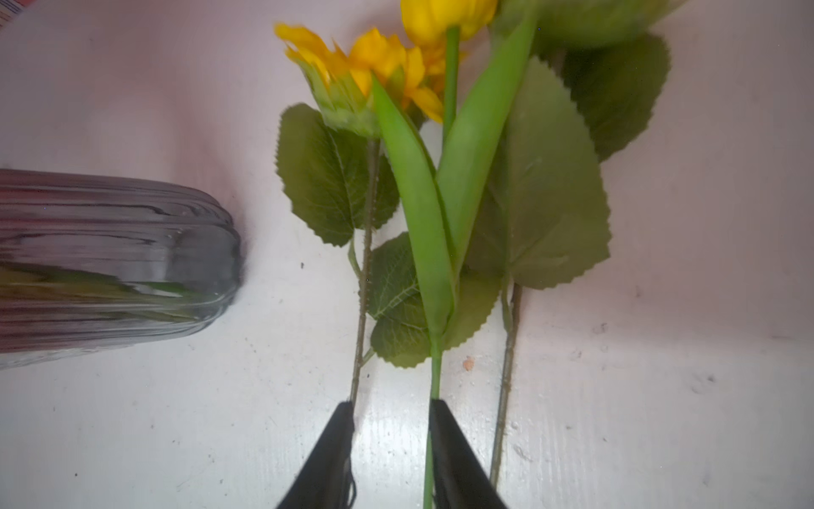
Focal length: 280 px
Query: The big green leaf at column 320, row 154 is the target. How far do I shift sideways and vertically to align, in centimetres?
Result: 4.0 centimeters to the left and 6.4 centimeters up
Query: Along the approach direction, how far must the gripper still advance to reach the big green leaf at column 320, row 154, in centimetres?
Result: approx. 9.4 centimeters
